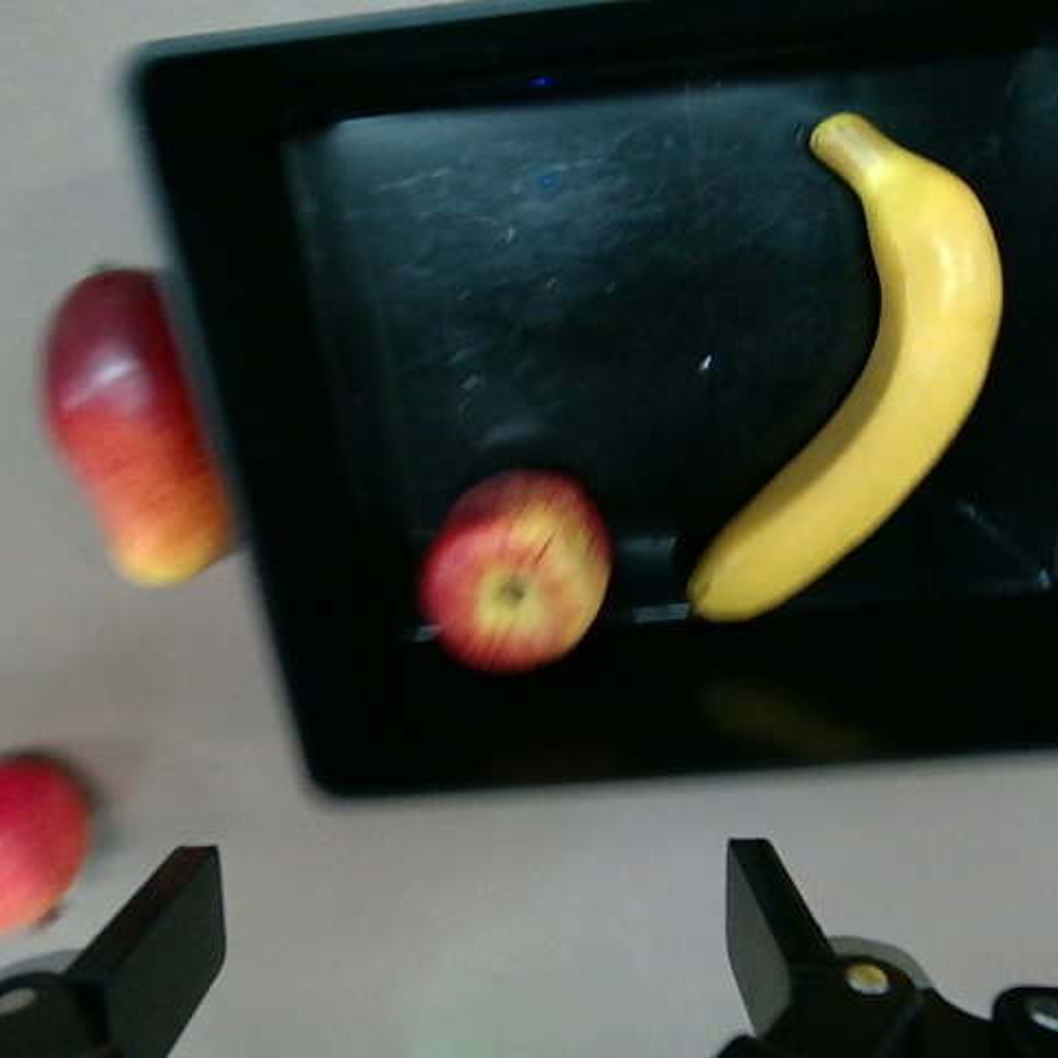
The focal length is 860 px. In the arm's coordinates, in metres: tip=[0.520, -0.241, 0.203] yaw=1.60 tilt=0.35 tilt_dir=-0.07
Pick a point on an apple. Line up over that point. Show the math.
Apple: pixel (514, 574)
Where the gripper would land: (516, 535)
Gap right in the image ≈ 0.000 m
Gap up in the image ≈ -0.014 m
Image right, in the arm's axes = (cos(yaw), sin(yaw)) = (cos(1.60), sin(1.60)) = (-0.029, 1.000)
Image up, in the arm's axes = (-sin(yaw), cos(yaw)) = (-1.000, -0.029)
Move = gap right × image right + gap up × image up = 0.000 × (-0.029, 1.000) + (-0.014) × (-1.000, -0.029) = (0.014, 0.000) m
Goal = tip + move = (0.520, -0.241) + (0.014, 0.000) = (0.534, -0.241) m
Distance to move = √(0.014² + 0.000²) = 0.014 m
Lined up before the move (within 0.02 m)? 0.014 < 0.02, so yes
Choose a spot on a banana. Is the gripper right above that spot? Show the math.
Banana: pixel (891, 428)
Where the gripper would land: (516, 535)
Gap right in the image ≈ 0.134 m
Gap up in the image ≈ 0.030 m
Image right, in the arm's axes = (cos(yaw), sin(yaw)) = (cos(1.60), sin(1.60)) = (-0.029, 1.000)
Image up, in the arm's axes = (-sin(yaw), cos(yaw)) = (-1.000, -0.029)
Move = gap right × image right + gap up × image up = 0.134 × (-0.029, 1.000) + 0.030 × (-1.000, -0.029) = (-0.034, 0.133) m
Goal = tip + move = (0.520, -0.241) + (-0.034, 0.133) = (0.486, -0.108) m
Distance to move = √((-0.034)² + 0.133²) = 0.137 m
Lined up (within 0.02 m)? 0.137 ≥ 0.02, so no
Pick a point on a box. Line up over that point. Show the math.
Box: pixel (479, 241)
Where the gripper would land: (516, 535)
Gap right in the image ≈ -0.013 m
Gap up in the image ≈ 0.092 m
Image right, in the arm's axes = (cos(yaw), sin(yaw)) = (cos(1.60), sin(1.60)) = (-0.029, 1.000)
Image up, in the arm's axes = (-sin(yaw), cos(yaw)) = (-1.000, -0.029)
Move = gap right × image right + gap up × image up = -0.013 × (-0.029, 1.000) + 0.092 × (-1.000, -0.029) = (-0.092, -0.016) m
Goal = tip + move = (0.520, -0.241) + (-0.092, -0.016) = (0.428, -0.257) m
Distance to move = √((-0.092)² + (-0.016)²) = 0.093 m
Lined up before the move (within 0.02 m)? 0.093 ≥ 0.02, so no
